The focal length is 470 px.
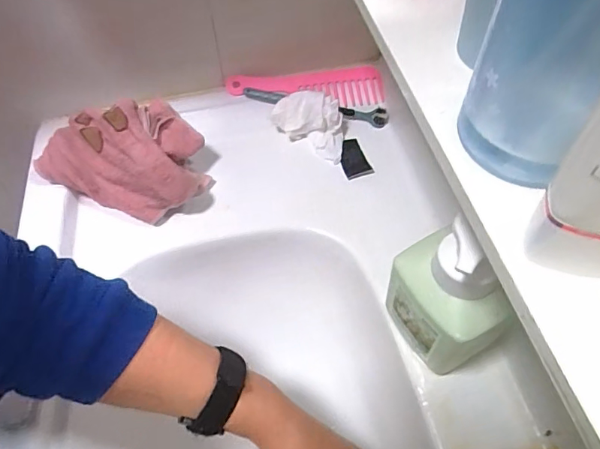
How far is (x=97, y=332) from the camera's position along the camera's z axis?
12.05 inches

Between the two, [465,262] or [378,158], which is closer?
[465,262]

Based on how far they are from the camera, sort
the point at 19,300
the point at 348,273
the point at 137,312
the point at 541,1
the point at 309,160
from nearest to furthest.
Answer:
1. the point at 541,1
2. the point at 19,300
3. the point at 137,312
4. the point at 348,273
5. the point at 309,160

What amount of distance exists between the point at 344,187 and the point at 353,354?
199 millimetres

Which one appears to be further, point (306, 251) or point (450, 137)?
point (306, 251)

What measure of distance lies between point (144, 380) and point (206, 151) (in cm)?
33.7

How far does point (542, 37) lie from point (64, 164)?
1.628 feet

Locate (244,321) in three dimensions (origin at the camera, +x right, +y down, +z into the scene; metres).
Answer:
(-0.068, 0.118, 0.568)

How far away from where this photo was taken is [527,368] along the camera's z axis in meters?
0.420

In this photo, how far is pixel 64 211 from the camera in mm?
560

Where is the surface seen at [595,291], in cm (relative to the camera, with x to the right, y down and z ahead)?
(13.1, 2.9, 21.6)

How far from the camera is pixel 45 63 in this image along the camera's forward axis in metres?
0.561

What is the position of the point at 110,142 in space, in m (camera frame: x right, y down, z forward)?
(-0.209, -0.091, 0.496)

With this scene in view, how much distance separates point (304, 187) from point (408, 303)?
0.726 ft

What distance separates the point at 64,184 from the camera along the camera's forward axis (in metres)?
0.543

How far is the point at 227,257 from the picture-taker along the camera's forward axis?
54.6 cm

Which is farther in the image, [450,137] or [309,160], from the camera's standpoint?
[309,160]

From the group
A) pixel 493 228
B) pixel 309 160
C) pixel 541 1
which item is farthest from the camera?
pixel 309 160

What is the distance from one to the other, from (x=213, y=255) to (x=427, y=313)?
10.42 inches

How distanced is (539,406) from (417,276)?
0.163m

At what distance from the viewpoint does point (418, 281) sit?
0.370 m

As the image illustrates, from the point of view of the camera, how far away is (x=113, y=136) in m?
0.493

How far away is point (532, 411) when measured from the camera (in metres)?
0.413
